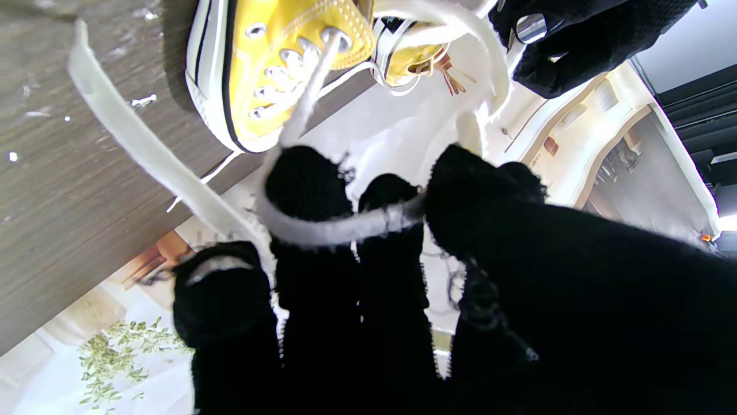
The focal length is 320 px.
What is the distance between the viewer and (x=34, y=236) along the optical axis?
0.683 ft

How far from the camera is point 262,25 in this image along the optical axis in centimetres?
13.0

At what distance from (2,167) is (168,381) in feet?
1.291

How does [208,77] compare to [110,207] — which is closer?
[208,77]

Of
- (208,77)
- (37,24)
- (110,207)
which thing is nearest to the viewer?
(37,24)

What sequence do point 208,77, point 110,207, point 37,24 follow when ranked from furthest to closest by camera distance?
point 110,207, point 208,77, point 37,24

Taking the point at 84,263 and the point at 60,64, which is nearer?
the point at 60,64

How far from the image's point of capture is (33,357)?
38.0 cm

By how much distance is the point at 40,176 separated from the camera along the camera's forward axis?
0.167 metres

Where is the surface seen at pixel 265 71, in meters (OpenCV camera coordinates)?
(-0.049, -0.069, 0.153)

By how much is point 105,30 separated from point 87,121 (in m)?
0.055

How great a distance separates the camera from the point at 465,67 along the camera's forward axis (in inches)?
26.46

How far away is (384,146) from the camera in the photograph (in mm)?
602

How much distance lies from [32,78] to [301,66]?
0.351 ft

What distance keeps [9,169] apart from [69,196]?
0.184 feet

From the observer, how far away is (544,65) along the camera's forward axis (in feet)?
0.708

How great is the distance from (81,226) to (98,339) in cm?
25.8

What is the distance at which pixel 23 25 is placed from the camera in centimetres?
10.5

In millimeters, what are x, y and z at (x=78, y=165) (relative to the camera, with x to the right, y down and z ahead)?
(-168, -28, 182)

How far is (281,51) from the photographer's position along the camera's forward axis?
143 millimetres

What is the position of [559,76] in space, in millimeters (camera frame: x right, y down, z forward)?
(134, -94, 215)

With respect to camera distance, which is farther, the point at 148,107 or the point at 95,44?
the point at 148,107

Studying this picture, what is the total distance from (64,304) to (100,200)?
250 millimetres
